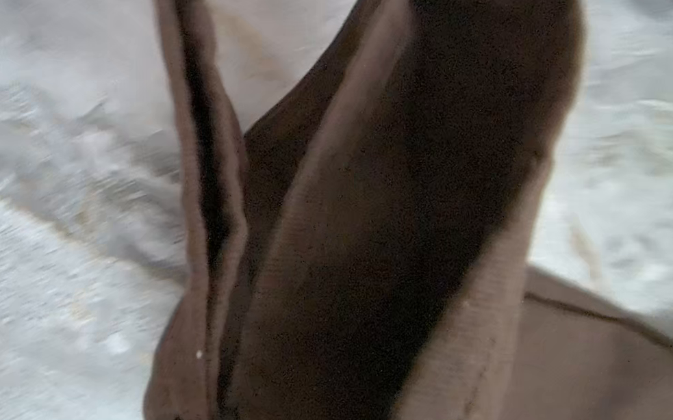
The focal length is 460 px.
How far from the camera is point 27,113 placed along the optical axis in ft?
0.632

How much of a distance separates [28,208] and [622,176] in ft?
1.089

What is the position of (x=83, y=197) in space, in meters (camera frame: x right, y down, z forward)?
(-0.125, -0.005, 0.206)

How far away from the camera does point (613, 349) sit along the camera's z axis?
1.025 ft

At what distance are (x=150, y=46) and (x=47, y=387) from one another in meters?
0.169

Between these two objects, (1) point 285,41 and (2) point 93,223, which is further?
(1) point 285,41

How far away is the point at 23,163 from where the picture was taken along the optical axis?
19.4 cm

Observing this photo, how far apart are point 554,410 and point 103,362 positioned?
0.794 ft

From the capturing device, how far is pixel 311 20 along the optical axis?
246mm

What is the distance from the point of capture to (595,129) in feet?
1.034

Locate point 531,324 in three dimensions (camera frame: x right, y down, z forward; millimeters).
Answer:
(99, 57, 296)

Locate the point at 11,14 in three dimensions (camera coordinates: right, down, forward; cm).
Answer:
(-15.7, -9.0, 18.7)

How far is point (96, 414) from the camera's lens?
0.705ft

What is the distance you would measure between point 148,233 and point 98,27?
10.1 cm

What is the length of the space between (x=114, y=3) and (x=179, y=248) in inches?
4.80

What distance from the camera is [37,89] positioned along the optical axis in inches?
7.64

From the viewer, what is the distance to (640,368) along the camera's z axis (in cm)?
31.5

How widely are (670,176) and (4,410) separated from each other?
38.9cm

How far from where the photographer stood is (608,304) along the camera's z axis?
12.68 inches
